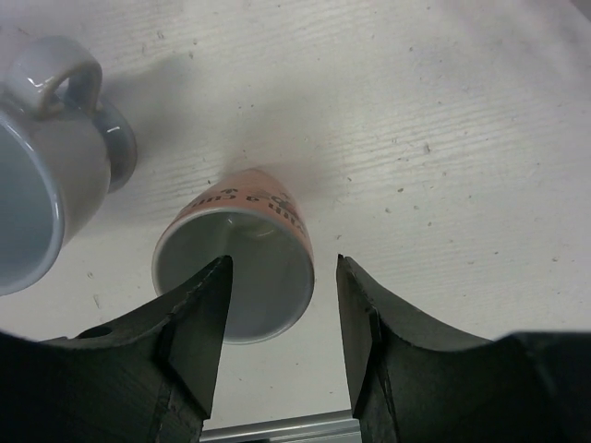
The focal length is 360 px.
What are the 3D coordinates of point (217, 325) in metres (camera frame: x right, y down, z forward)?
(-0.032, 0.039, 0.138)

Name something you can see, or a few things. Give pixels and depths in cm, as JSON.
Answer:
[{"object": "salmon-pink cup", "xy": [242, 241], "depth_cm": 22.4}, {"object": "grey-blue cup", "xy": [42, 174], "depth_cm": 12.4}]

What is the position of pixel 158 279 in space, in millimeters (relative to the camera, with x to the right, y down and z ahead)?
(-61, 23, 152)

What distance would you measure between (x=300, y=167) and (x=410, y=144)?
0.220ft

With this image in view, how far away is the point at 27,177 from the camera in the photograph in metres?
0.14

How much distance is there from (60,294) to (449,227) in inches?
10.90

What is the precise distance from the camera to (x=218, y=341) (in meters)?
0.14

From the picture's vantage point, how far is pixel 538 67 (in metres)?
0.20

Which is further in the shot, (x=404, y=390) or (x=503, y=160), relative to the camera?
(x=503, y=160)

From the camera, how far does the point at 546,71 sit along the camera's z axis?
7.79 inches

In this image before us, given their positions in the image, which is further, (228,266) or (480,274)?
(480,274)

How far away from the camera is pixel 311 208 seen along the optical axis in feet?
0.76

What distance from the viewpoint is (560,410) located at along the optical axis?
0.109 ft

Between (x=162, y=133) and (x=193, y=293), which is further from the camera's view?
(x=162, y=133)

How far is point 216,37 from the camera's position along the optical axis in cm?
19.2

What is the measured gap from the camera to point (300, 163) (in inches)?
8.64

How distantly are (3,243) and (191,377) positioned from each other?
0.385 ft
